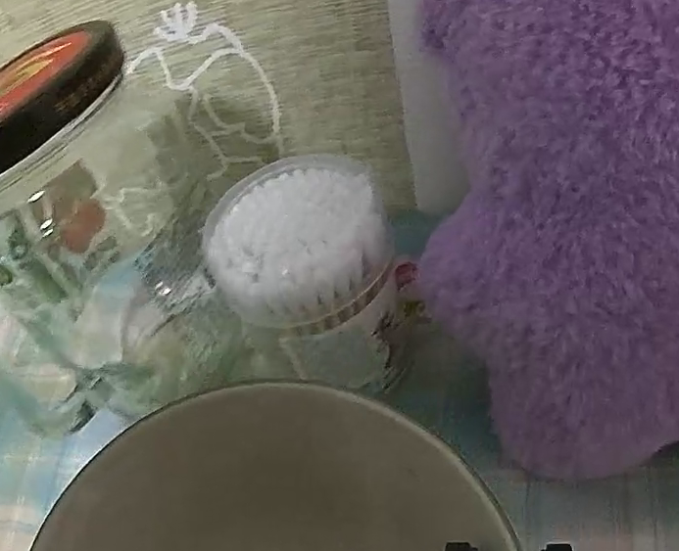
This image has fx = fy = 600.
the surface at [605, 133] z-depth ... 12.6 cm
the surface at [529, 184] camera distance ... 14.4 cm
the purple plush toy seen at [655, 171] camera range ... 12.1 cm
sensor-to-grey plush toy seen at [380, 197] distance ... Grey plush toy not visible
